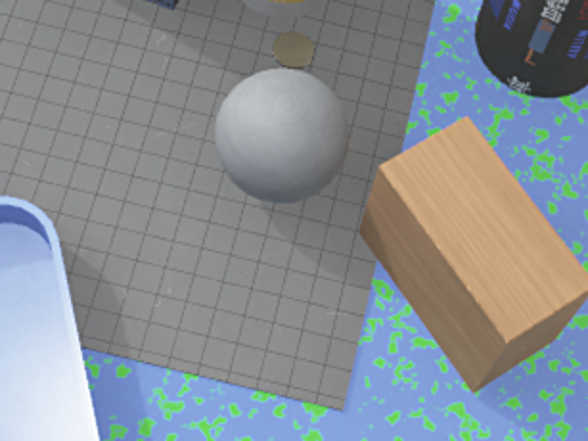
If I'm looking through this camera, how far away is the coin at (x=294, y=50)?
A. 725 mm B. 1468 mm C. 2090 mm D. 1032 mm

A

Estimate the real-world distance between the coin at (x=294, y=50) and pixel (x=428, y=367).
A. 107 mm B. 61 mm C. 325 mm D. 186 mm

D

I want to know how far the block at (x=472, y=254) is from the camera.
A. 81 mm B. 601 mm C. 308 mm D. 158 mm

B

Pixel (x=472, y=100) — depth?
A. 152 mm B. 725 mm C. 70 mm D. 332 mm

B

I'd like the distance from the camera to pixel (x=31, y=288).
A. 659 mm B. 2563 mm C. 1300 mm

A

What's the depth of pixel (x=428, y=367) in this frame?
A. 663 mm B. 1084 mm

A

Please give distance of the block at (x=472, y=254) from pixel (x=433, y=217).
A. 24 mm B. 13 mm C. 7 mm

A

